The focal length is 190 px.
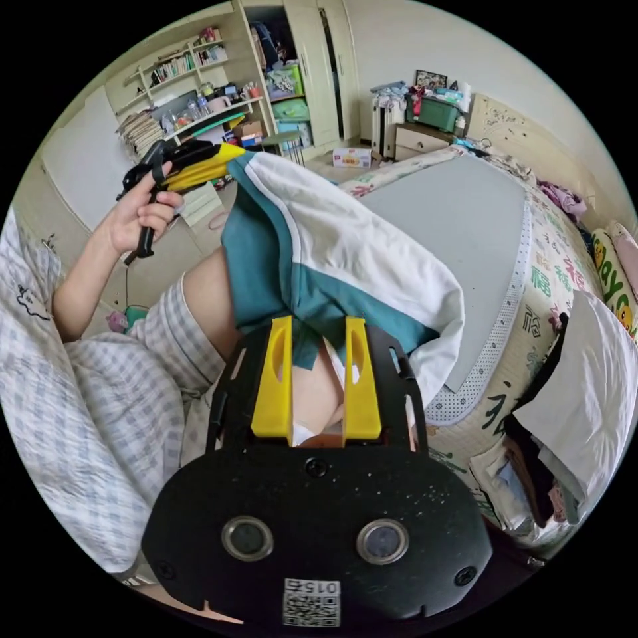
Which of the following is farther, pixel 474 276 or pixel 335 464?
pixel 474 276

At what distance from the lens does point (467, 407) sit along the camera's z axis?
0.25m

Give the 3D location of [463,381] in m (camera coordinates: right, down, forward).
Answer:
(0.262, 0.105, 0.266)

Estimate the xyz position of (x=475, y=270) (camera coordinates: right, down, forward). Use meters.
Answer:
(0.396, -0.133, 0.359)

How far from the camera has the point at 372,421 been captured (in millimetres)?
62

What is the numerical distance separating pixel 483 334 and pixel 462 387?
0.13 meters

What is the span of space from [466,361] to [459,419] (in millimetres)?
108

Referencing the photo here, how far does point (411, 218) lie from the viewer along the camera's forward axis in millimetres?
451

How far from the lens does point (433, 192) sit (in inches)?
20.30

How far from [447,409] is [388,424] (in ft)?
0.97

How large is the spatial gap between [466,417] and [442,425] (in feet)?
0.16

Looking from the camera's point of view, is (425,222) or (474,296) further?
(425,222)

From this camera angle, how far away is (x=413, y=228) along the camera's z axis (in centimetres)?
43.4

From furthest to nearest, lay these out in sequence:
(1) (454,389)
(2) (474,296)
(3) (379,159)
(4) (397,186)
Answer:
(3) (379,159)
(4) (397,186)
(2) (474,296)
(1) (454,389)

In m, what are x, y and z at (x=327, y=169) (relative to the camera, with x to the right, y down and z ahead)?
(0.120, -1.869, 1.825)

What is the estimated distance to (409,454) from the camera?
0.151 ft

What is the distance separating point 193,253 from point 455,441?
213.4 cm

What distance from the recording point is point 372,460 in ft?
0.15

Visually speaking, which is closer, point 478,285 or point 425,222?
point 478,285

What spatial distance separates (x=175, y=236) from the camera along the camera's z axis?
174.3 cm

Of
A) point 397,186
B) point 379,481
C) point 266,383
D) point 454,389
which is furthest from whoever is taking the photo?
point 397,186

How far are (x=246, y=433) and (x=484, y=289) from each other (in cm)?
52.0

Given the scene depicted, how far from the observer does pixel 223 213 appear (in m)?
1.80
